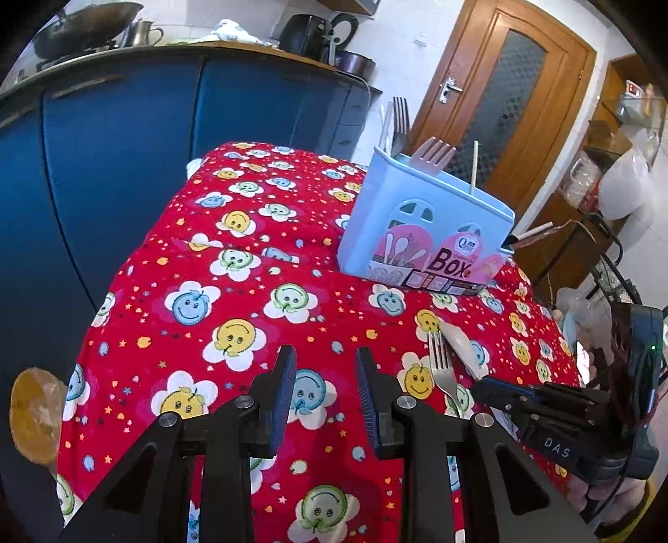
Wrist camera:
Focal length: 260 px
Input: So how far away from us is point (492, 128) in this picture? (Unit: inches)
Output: 41.3 inches
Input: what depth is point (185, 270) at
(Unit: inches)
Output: 7.1 inches
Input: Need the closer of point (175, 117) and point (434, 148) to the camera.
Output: point (434, 148)
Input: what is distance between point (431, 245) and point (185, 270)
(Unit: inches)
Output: 8.2 inches
